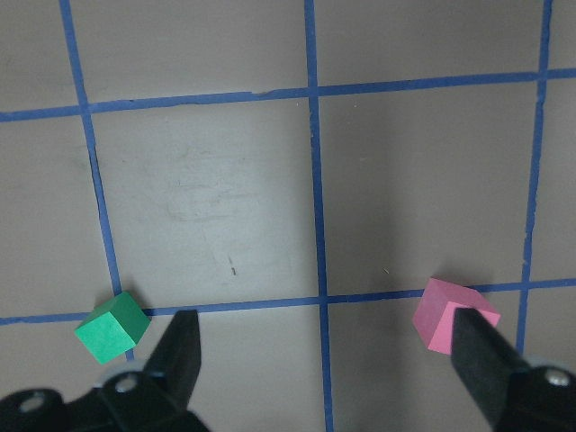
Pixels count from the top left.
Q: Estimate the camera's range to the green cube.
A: About 445 mm.
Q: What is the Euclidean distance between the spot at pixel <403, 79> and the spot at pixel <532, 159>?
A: About 168 mm.
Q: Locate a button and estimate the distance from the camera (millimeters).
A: This image doesn't seem to have a button in it.
